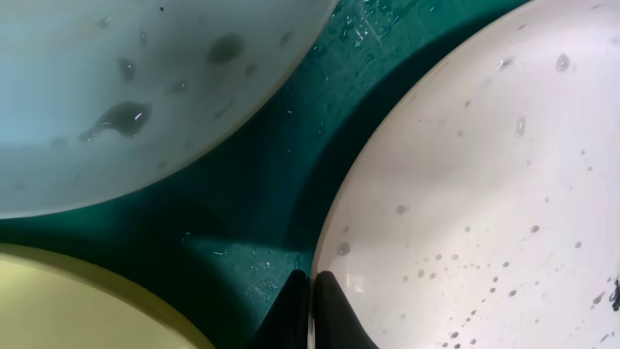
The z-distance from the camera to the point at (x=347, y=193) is 10.0 centimeters.
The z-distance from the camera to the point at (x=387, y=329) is 11.6 centimeters.
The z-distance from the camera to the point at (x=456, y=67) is 9.3 centimeters.
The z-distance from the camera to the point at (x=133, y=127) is 8.7 centimeters.
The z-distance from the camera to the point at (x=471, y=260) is 11.4 centimeters.
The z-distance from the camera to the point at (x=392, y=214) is 10.4 centimeters.
